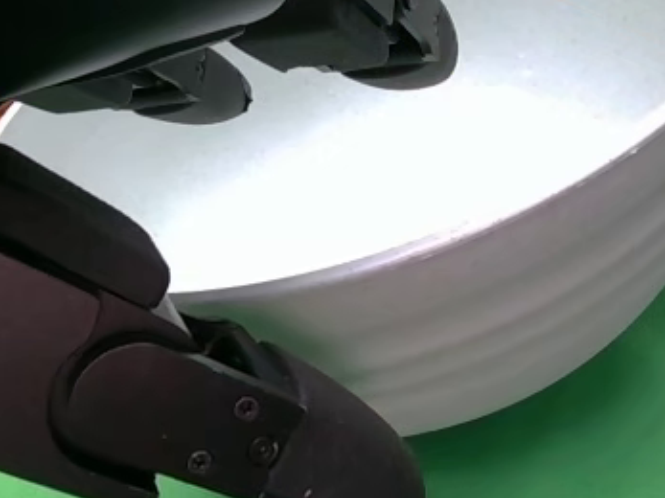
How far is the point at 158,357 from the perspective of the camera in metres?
0.104

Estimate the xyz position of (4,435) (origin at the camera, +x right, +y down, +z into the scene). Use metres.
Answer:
(-0.042, 0.024, 0.096)

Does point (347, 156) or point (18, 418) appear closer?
point (18, 418)

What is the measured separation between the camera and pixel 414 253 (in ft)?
0.437

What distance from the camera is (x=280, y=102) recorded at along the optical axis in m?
0.310

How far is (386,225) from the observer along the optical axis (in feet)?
0.947

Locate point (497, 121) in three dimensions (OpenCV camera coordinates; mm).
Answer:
(64, -49, 292)

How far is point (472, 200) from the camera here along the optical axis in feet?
0.922

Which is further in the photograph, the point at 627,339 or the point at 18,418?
the point at 627,339

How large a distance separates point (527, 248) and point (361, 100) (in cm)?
18.6

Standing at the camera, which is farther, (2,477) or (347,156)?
(347,156)

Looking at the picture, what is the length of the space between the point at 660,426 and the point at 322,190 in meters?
0.157

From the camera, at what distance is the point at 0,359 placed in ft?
0.311

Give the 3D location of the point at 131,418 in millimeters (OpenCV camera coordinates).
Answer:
(-27, 23, 103)

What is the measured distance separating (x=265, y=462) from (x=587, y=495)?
0.333ft

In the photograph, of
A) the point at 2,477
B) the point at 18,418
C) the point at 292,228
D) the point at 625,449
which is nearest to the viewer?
the point at 18,418

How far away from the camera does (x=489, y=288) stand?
0.476 ft

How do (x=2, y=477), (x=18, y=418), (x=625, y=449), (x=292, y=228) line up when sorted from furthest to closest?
1. (x=292, y=228)
2. (x=2, y=477)
3. (x=625, y=449)
4. (x=18, y=418)

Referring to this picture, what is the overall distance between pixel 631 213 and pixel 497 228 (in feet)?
0.112

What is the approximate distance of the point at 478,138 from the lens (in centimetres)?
29.4

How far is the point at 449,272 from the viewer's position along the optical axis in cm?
13.9

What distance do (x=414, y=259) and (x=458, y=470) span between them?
85mm

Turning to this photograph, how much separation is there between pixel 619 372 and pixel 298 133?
6.37 inches
